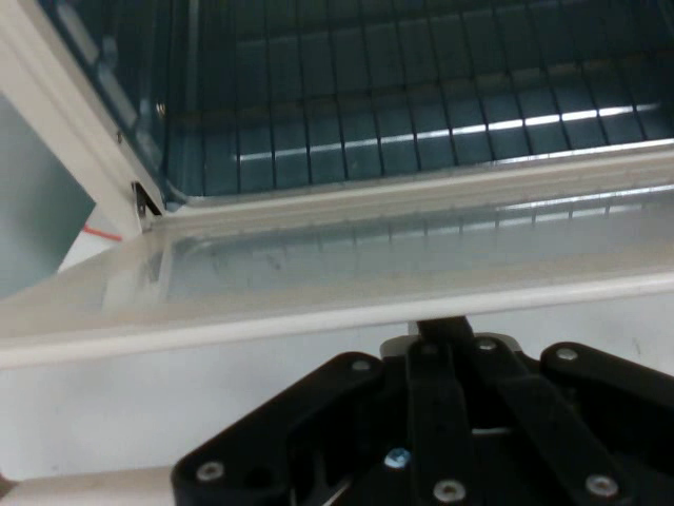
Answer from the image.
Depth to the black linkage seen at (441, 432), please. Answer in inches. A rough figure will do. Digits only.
4
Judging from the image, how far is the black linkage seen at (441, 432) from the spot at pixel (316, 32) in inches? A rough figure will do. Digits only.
16
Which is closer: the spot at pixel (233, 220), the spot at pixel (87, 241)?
spot at pixel (233, 220)
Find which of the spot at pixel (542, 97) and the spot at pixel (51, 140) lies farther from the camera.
spot at pixel (542, 97)
